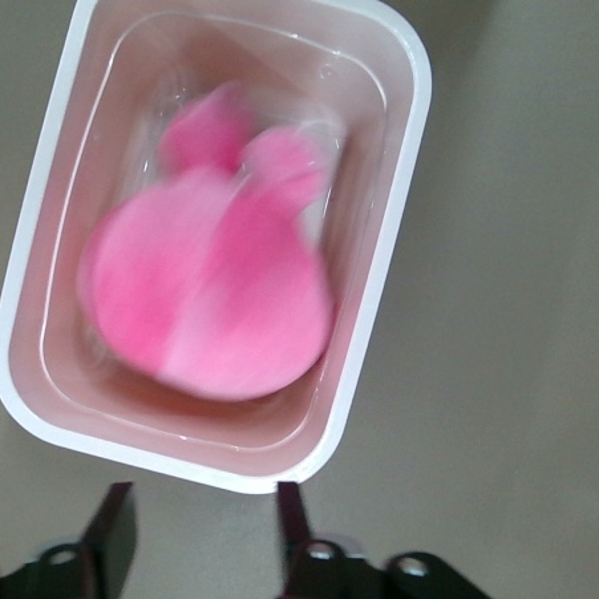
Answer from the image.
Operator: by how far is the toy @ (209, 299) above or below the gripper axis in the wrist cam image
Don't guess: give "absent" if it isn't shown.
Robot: up by 53 millimetres
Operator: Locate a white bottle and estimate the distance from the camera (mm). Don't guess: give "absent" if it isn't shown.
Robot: absent
